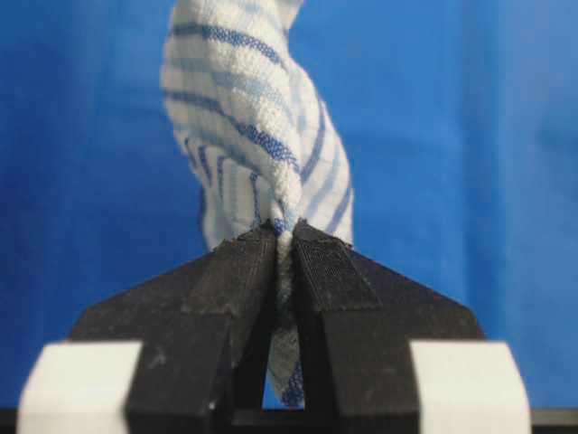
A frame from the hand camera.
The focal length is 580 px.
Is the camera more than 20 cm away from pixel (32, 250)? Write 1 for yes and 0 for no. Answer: 1
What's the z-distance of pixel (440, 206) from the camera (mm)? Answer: Approximately 396 mm.
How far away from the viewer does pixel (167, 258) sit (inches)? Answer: Approximately 14.8 in.
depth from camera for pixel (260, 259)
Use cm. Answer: Approximately 12.3 cm.
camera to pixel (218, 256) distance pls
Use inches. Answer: Approximately 5.0 in.
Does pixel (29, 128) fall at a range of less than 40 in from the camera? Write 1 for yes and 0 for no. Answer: 1
